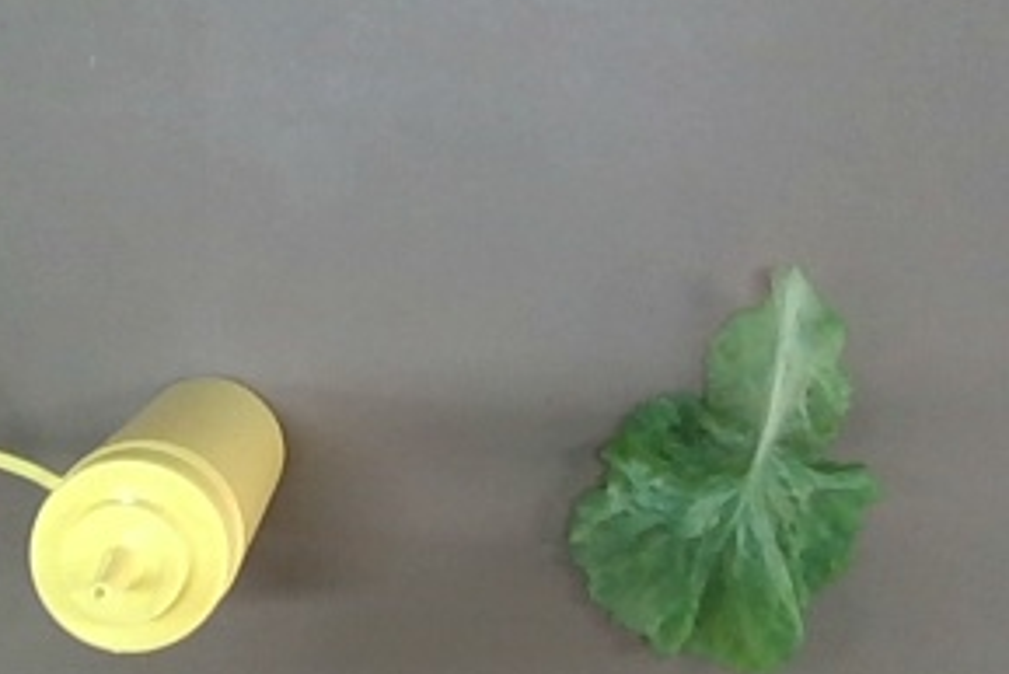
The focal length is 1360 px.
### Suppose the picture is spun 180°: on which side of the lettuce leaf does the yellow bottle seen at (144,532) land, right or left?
Right

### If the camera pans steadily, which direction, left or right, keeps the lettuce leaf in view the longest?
Right

